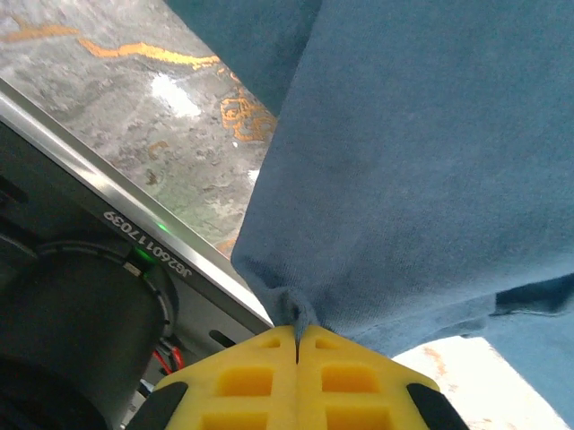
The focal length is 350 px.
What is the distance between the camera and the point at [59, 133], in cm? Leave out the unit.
13.2

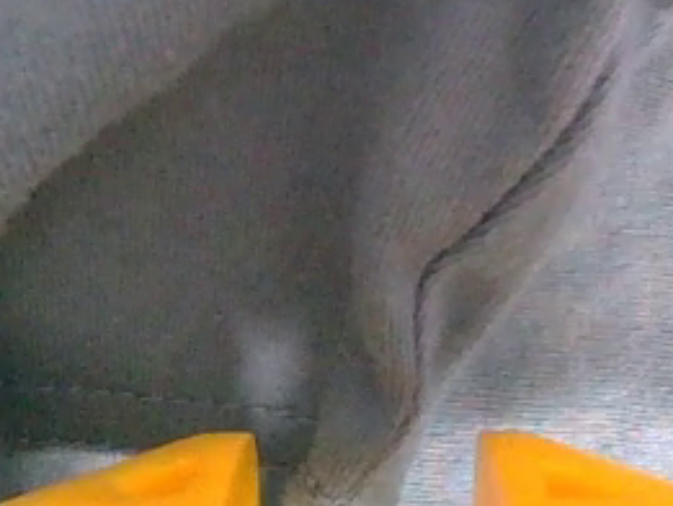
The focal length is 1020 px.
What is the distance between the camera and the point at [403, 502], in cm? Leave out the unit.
12.1

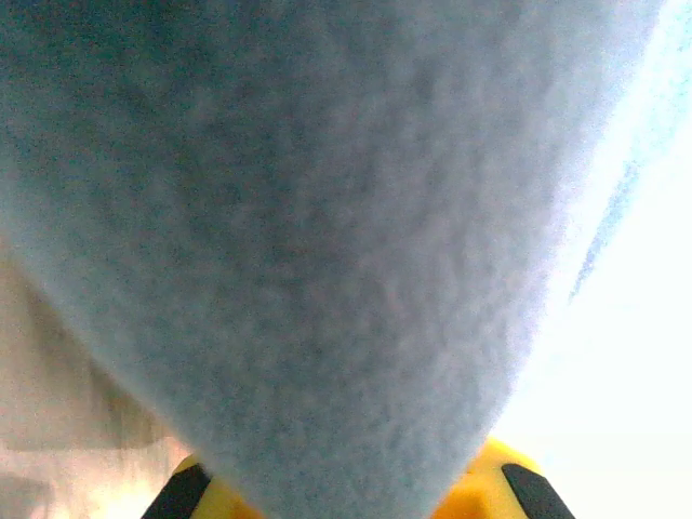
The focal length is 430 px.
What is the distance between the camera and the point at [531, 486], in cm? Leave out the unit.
5.7

